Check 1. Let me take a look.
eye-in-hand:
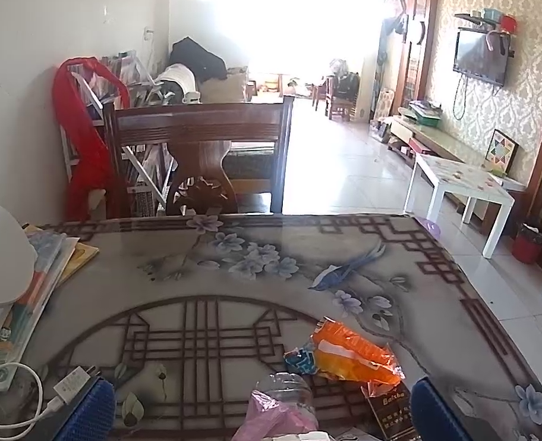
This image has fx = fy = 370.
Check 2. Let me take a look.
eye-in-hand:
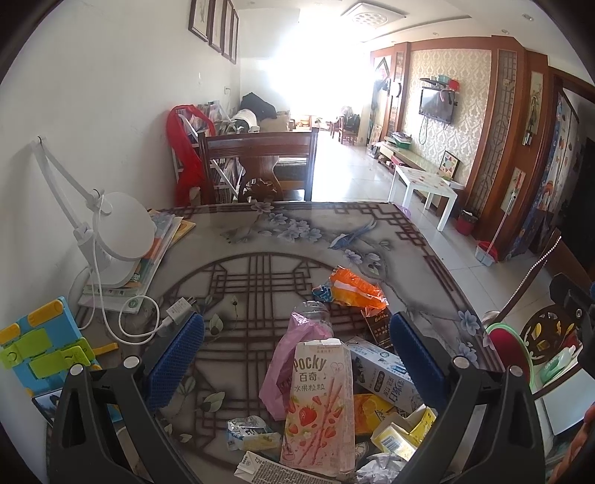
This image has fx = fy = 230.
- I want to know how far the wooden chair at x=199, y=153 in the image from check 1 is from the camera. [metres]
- About 0.80 meters
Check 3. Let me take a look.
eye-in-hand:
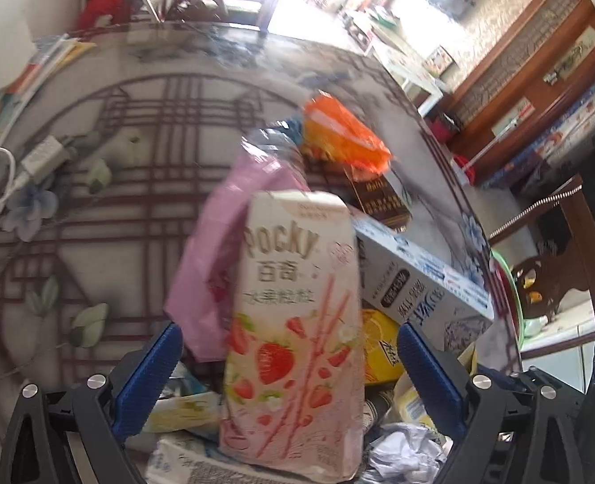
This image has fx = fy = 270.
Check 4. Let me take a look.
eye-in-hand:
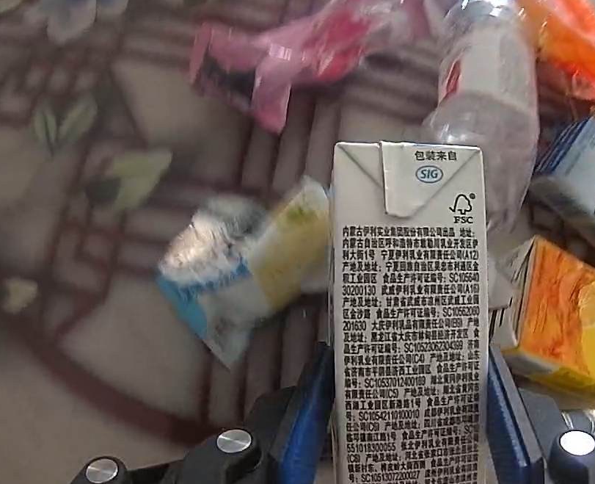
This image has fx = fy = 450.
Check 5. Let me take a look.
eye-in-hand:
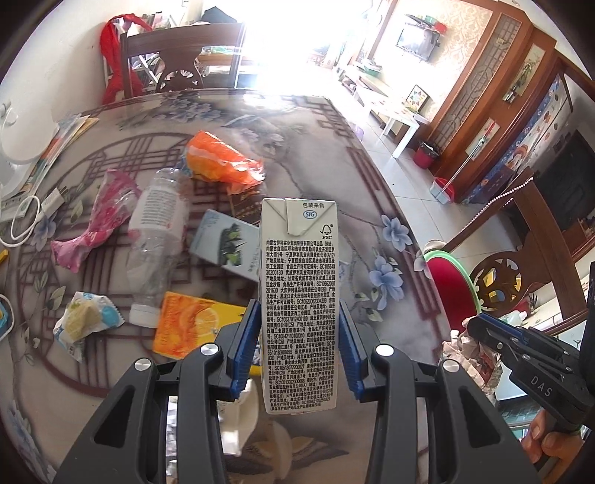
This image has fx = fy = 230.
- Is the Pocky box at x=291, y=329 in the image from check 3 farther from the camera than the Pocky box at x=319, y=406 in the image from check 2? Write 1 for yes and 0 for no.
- 0
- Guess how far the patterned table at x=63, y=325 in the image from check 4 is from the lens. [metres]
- About 0.17 meters
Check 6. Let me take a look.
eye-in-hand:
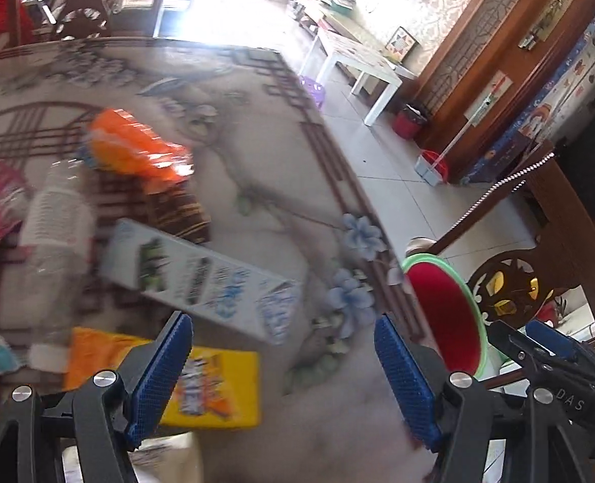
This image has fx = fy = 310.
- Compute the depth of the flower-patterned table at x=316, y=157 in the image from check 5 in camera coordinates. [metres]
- About 0.38 meters
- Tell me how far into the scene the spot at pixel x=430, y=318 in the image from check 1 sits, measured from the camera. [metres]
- About 0.49 meters
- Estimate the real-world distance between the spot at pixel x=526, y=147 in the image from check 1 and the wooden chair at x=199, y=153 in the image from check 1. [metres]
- About 2.64 meters
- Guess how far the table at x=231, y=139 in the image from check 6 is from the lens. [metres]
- About 0.38 meters
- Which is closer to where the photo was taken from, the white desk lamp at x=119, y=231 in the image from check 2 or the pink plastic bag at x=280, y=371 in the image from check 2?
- The pink plastic bag
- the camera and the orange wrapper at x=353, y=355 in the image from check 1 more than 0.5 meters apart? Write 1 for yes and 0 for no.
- 0
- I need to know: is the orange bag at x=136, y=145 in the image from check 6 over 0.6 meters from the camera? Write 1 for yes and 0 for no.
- 0
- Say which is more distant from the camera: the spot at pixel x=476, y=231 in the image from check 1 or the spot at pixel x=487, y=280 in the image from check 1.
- The spot at pixel x=476, y=231 in the image from check 1
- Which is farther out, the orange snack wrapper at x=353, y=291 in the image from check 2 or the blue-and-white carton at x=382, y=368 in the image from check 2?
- The orange snack wrapper
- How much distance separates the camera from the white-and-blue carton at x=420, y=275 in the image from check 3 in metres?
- About 0.17 meters
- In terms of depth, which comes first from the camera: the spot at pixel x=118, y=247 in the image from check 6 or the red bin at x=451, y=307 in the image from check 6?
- The spot at pixel x=118, y=247 in the image from check 6
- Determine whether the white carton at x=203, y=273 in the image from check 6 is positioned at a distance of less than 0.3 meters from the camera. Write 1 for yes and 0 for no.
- 1
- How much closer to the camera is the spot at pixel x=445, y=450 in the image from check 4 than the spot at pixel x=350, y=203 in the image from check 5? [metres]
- 0.24 meters
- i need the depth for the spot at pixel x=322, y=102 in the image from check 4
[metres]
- About 0.23 meters
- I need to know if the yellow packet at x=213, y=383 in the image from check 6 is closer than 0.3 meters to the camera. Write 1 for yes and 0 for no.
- 1
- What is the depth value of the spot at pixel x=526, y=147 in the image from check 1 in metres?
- About 2.29 meters
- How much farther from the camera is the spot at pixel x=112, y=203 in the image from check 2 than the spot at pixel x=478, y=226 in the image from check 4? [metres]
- 0.26 meters
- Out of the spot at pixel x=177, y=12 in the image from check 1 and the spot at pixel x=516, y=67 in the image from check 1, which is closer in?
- The spot at pixel x=516, y=67 in the image from check 1
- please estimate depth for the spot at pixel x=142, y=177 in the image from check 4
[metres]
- About 0.20 meters
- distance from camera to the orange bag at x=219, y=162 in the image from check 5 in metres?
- About 0.24 meters
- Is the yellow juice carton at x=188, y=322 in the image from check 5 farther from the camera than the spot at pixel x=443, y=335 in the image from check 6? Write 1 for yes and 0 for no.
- 0
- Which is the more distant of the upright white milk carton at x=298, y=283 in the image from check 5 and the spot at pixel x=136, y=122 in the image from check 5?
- The spot at pixel x=136, y=122 in the image from check 5
